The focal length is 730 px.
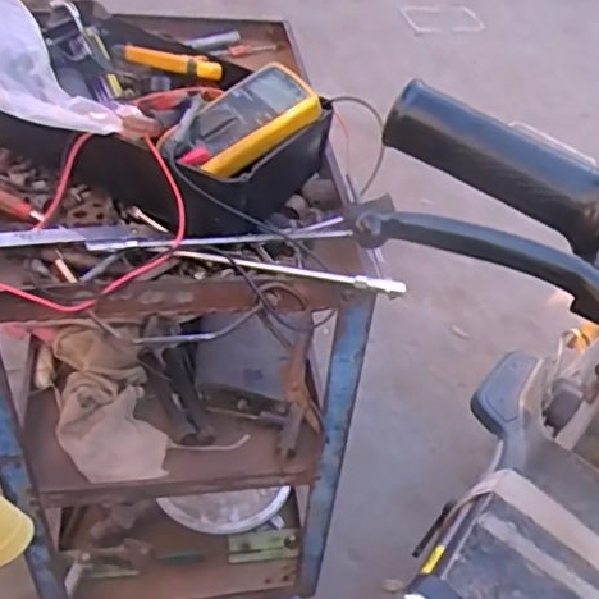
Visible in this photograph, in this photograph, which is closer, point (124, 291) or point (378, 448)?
point (124, 291)

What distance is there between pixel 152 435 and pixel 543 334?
1139 mm

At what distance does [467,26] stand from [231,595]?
2.112 meters

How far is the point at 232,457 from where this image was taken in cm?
90.3

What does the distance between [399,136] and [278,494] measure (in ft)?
3.074

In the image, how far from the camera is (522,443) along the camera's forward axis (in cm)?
117.4

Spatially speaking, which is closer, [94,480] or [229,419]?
[94,480]

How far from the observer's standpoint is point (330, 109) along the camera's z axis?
0.799 metres

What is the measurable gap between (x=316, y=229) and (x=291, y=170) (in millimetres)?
77

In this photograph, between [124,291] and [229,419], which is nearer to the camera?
[124,291]

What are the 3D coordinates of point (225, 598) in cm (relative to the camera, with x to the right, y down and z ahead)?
(-10.9, 44.3, 106.5)

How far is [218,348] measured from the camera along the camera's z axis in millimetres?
1032

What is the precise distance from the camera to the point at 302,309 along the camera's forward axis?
71.9cm

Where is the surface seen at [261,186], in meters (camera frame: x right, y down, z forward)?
(-0.037, -0.111, 0.731)

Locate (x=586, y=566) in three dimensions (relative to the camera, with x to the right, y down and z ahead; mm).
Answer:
(389, 362, 950)

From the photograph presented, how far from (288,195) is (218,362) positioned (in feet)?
1.027

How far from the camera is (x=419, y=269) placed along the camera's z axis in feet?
6.296

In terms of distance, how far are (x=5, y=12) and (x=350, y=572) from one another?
3.138 ft

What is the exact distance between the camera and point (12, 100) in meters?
0.707

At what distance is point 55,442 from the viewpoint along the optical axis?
0.922 m

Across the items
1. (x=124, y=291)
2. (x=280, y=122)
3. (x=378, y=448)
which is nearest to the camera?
(x=124, y=291)

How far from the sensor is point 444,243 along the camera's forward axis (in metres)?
0.308

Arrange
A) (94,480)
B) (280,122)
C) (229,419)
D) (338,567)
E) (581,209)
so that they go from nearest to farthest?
(581,209)
(280,122)
(94,480)
(229,419)
(338,567)
